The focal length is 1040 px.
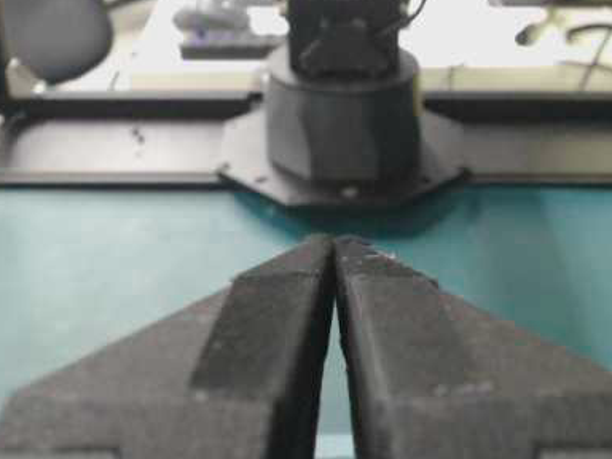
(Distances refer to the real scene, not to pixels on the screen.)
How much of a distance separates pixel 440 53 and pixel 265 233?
19.80 inches

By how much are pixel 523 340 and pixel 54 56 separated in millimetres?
1772

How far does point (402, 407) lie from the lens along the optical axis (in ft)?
0.29

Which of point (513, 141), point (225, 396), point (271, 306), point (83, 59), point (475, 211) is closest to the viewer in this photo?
point (225, 396)

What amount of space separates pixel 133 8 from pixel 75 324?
9.805 feet

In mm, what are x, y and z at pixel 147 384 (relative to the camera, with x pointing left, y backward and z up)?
(14, -92, -14)

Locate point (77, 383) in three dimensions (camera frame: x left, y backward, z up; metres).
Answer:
(0.020, -0.091, -0.013)

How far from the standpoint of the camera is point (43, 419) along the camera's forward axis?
0.08m

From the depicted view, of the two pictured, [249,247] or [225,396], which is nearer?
[225,396]

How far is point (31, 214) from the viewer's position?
0.70 metres

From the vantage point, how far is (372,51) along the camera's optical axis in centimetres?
62.4

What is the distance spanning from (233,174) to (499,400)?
0.61 metres

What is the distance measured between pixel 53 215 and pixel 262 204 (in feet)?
0.45

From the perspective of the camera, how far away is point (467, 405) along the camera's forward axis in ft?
0.28

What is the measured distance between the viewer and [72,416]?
8.5 cm

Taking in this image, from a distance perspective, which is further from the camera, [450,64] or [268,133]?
[450,64]

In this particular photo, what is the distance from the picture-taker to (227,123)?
2.550 feet

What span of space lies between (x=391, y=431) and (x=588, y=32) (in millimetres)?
1166

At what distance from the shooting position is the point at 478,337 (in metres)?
0.10

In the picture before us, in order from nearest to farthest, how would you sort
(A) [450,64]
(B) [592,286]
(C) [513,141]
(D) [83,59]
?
(B) [592,286] → (C) [513,141] → (A) [450,64] → (D) [83,59]

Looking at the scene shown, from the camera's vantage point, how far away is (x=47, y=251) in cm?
65.8

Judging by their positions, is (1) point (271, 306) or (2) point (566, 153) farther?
(2) point (566, 153)

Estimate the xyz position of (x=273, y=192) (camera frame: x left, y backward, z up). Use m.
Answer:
(0.021, -0.673, 0.024)
